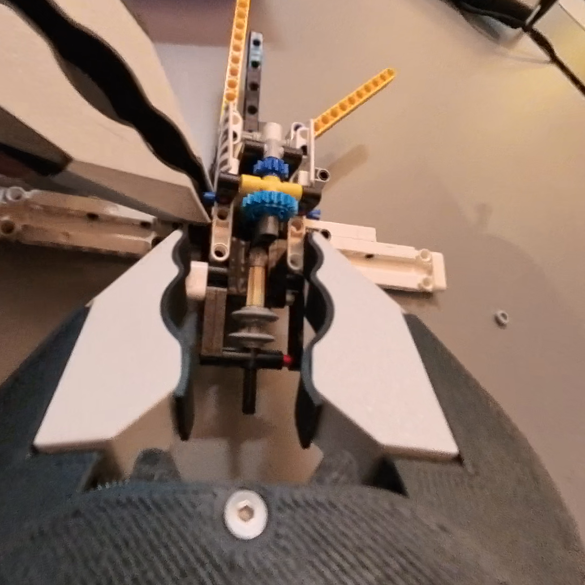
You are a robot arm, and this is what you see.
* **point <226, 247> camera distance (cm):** 13.7
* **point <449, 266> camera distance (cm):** 23.5
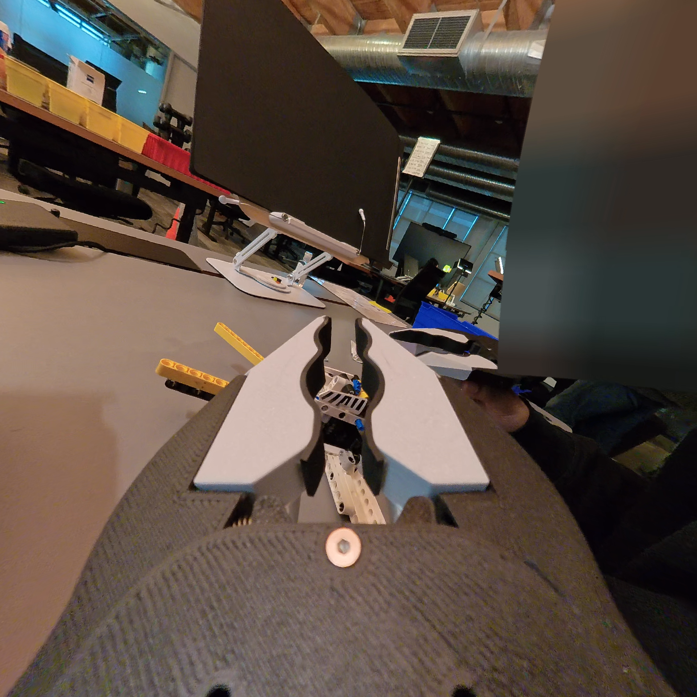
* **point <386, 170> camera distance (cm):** 65.4
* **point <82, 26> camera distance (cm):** 432.8
